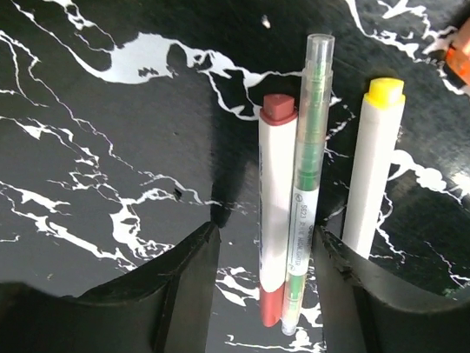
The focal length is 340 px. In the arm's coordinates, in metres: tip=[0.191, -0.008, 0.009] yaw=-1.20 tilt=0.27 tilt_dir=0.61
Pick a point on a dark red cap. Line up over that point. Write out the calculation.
Dark red cap: pixel (279, 110)
Going straight down, the gripper lands at: (267, 231)
Offset right in the picture ~ 0.005 m
Offset up in the picture ~ 0.059 m
Picture right, in the arm's axes = (cos(yaw), sin(yaw)) = (cos(-1.20), sin(-1.20)) = (0.362, -0.932)
Picture up, in the arm's axes = (-sin(yaw), cos(yaw)) = (0.932, 0.362)
Move = offset right * picture right + offset up * picture up = 0.005 * (0.362, -0.932) + 0.059 * (0.932, 0.362) = (0.057, 0.017) m
Target = tip + move = (0.191, -0.008) + (0.057, 0.017) = (0.248, 0.009) m
Length of the move = sqrt(0.057**2 + 0.017**2) = 0.059 m
Already lined up (within 0.02 m)? 0.059 >= 0.02, so no
